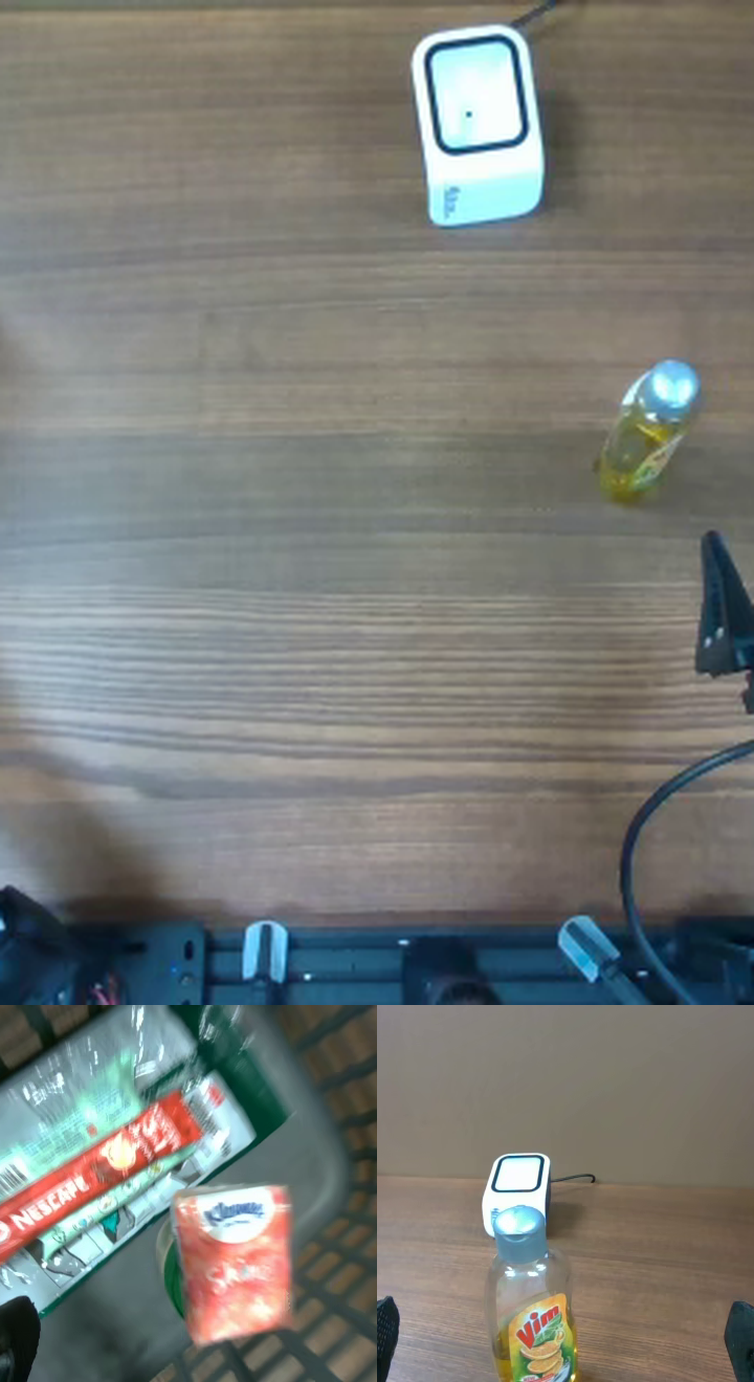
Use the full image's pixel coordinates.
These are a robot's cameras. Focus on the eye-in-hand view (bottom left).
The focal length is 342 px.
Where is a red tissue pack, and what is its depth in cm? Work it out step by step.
Location: (234, 1261)
Edges: (231, 1185), (236, 1337)
Span in pixels = sqrt((236 - 231)^2 + (1337 - 1185)^2) = 152 px
Physical span: about 7.3 cm
Distance = focal length * physical span / span in pixels = 342 * 7.3 / 152 = 16.4 cm
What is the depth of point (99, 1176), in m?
0.198
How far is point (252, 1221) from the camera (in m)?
0.161
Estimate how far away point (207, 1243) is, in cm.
15.8
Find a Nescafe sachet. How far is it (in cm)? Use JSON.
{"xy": [79, 1194], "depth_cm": 19.7}
